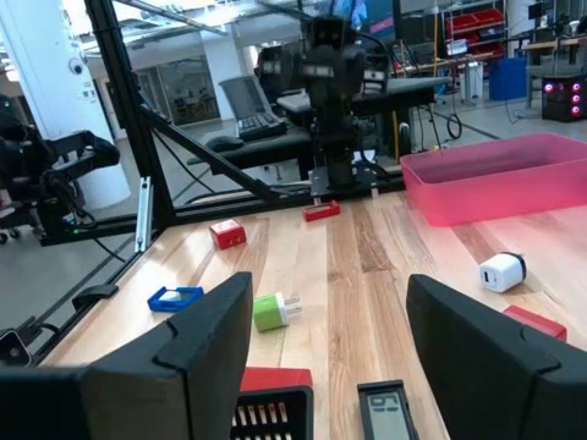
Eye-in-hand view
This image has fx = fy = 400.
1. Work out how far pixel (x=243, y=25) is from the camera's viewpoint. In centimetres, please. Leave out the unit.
452.0
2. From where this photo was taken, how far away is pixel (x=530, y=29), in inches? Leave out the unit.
180.5
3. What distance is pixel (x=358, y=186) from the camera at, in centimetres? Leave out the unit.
74.4
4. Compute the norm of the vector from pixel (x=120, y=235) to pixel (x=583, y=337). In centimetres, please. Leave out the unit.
78.9
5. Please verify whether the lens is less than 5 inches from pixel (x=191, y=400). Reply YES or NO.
YES
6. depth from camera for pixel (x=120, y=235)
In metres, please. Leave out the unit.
0.828
